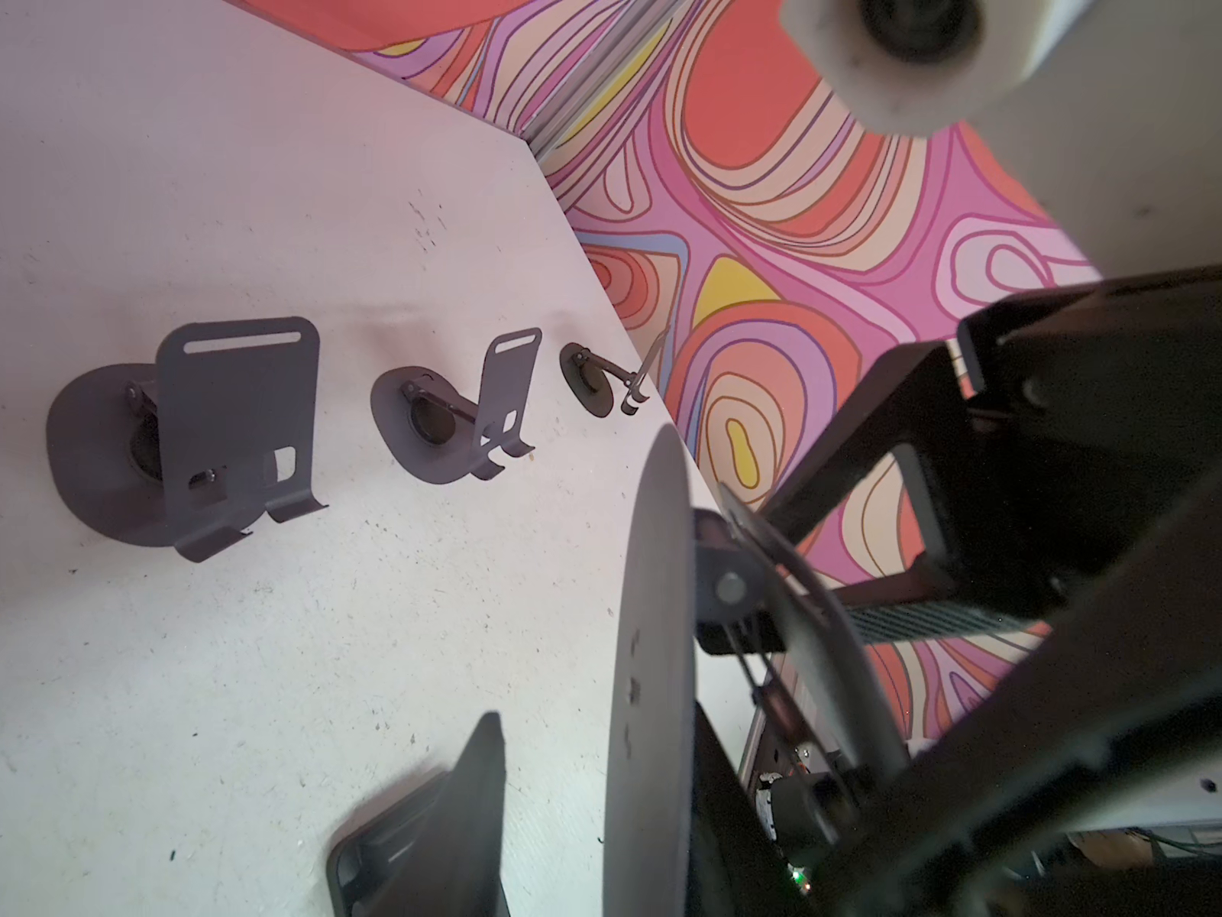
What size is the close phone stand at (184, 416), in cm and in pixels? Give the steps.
Real span ≈ 8.3 cm
Edge pixels: (178, 328), (194, 561)
Apparent span = √((194 - 178)² + (561 - 328)²) = 234 px
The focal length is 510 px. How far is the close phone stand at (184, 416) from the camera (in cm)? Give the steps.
Depth = focal length × real span / apparent span = 510 × 8.3 / 234 = 18.1 cm
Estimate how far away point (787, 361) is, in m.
0.66
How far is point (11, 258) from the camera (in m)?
0.22
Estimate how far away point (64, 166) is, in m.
0.25
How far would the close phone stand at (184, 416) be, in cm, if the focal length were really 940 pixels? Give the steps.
Depth = focal length × real span / apparent span = 940 × 8.3 / 234 = 33.3 cm
